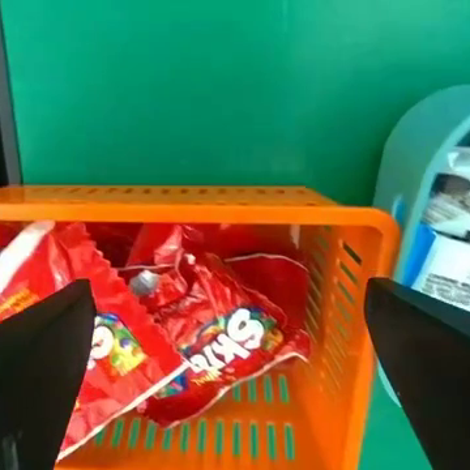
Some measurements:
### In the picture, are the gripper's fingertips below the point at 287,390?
No.

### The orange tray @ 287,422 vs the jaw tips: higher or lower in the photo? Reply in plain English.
The orange tray @ 287,422 is lower in the photo.

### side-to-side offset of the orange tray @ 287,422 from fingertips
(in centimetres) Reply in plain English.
The lateral offset of the orange tray @ 287,422 from the gripper fingertips is 3.0 centimetres to the right.

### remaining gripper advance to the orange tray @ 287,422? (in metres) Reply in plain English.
Counting only the direction the gripper points, the orange tray @ 287,422 is ahead of the jaw tips by 0.042 metres.

